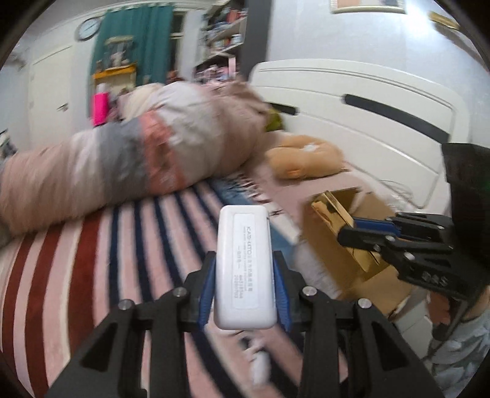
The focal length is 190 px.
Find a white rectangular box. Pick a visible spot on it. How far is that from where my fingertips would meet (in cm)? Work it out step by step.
Where the fingertips would meet: at (244, 256), depth ≈ 13.1 cm
White rectangular box: at (243, 263), depth ≈ 10.3 cm
Forward = object depth - fingertip depth = 10.3 - 13.1 = -2.8 cm
Right of the fingertips ≈ 0.0 cm
Down from the fingertips ≈ -0.3 cm
Total distance = sqrt(forward^2 + right^2 + down^2) = sqrt((-2.8)^2 + 0.0^2 + (-0.3)^2) = 2.8 cm
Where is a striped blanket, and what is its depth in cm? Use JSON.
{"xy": [92, 275], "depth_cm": 28.5}
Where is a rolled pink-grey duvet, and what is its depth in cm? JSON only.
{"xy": [138, 165], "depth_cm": 47.2}
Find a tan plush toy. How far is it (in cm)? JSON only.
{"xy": [306, 159], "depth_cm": 55.6}
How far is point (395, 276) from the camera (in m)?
0.21
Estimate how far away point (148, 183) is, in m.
0.52
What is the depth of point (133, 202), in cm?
53.2
